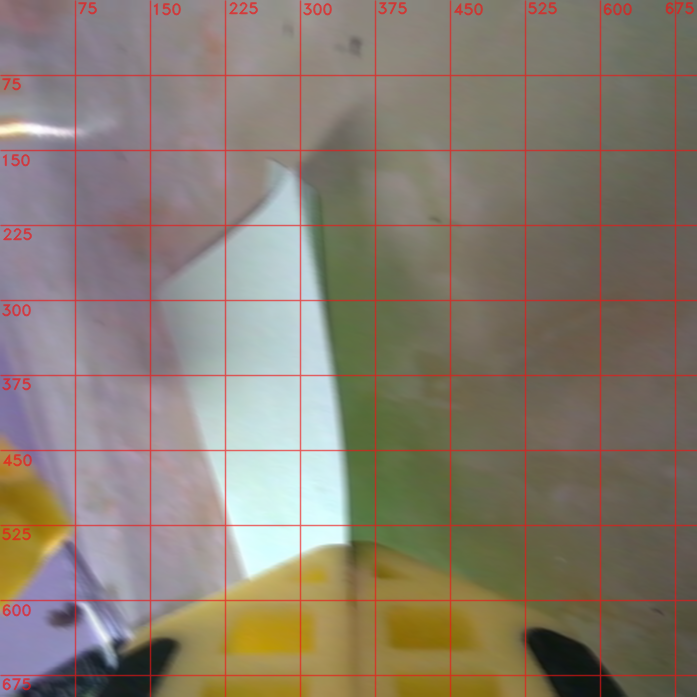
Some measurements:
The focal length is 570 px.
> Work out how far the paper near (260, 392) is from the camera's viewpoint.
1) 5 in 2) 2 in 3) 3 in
1
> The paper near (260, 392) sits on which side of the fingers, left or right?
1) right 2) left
2
